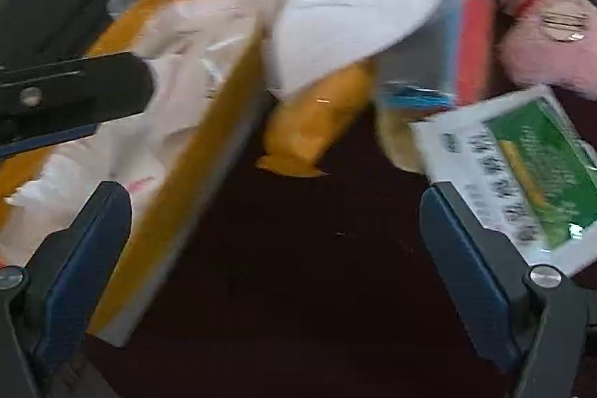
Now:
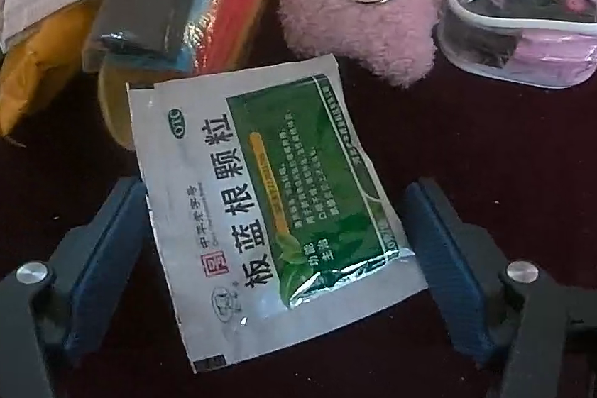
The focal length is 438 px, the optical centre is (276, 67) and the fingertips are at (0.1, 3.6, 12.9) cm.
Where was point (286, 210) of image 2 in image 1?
[539, 189]
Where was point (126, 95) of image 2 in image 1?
[407, 127]
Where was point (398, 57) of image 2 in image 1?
[592, 76]
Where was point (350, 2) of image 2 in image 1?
[553, 42]
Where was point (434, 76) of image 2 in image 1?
out of view
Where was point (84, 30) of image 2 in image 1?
[366, 81]
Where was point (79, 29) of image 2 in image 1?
[361, 80]
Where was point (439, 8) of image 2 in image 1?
out of view
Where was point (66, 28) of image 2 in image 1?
[349, 80]
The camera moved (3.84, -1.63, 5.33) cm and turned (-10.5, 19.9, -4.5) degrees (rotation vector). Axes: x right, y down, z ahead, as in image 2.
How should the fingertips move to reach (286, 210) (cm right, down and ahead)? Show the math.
Same point in image 1: (539, 189)
Lens distortion: too large to triangulate
Estimated depth ≈ 11.4 cm
Right of the camera ≈ 0.3 cm
Down from the camera ≈ 3.9 cm
Offset = (right, down, depth) - fingertips = (0.3, 3.9, 11.4) - (0.1, 3.6, 12.9) = (0.2, 0.3, -1.5) cm
Between the fingers? yes
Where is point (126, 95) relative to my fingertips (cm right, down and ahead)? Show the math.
Same point in image 1: (407, 127)
Lens distortion: too large to triangulate
Estimated depth ≈ 14.0 cm
Right of the camera ≈ -5.0 cm
Down from the camera ≈ 0.9 cm
Offset = (right, down, depth) - fingertips = (-5.0, 0.9, 14.0) - (0.1, 3.6, 12.9) = (-5.1, -2.7, 1.1) cm
Between the fingers? no
